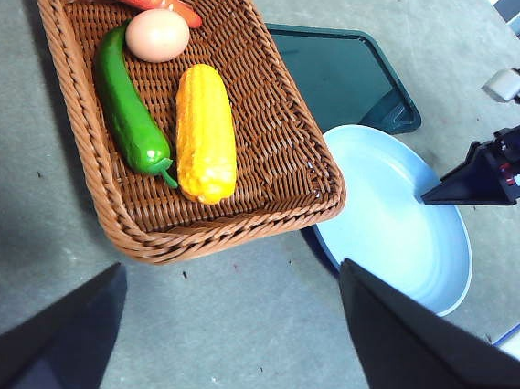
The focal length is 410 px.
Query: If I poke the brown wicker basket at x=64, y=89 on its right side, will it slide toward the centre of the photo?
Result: No.
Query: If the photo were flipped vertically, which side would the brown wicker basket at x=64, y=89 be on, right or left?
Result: Left.
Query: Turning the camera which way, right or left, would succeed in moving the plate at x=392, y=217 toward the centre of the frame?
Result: Right.
